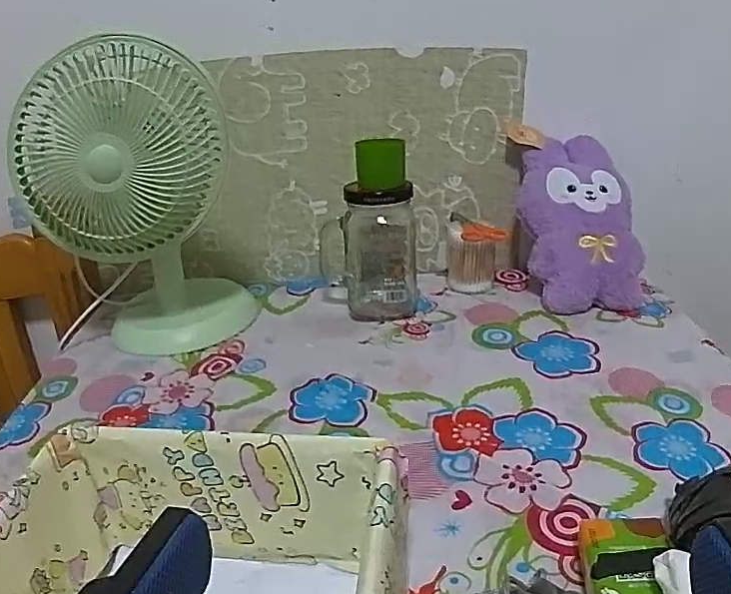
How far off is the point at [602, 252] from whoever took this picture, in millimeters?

About 639 millimeters

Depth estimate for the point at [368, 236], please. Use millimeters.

About 632 millimeters

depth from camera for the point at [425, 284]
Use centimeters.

About 75.5 centimeters

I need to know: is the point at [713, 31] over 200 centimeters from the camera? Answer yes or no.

No

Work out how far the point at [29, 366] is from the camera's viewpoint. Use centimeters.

About 81.2 centimeters

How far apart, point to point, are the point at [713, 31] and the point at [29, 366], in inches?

About 41.9 inches

